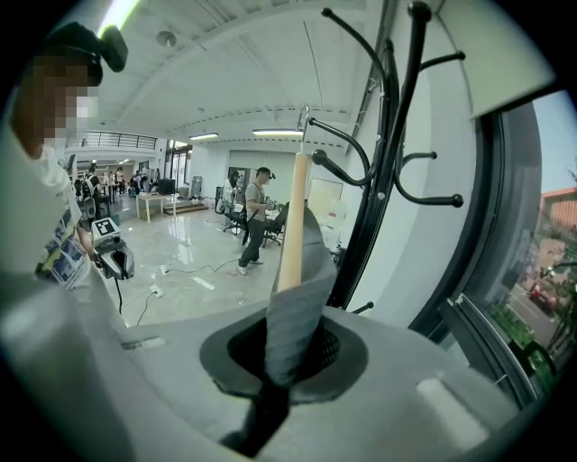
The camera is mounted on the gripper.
| distance pixel (316,140) to pixel (189,241) (meters) | 4.31 |
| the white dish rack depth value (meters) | not in frame |
| the rack z distance from camera (meters) | 0.18 |
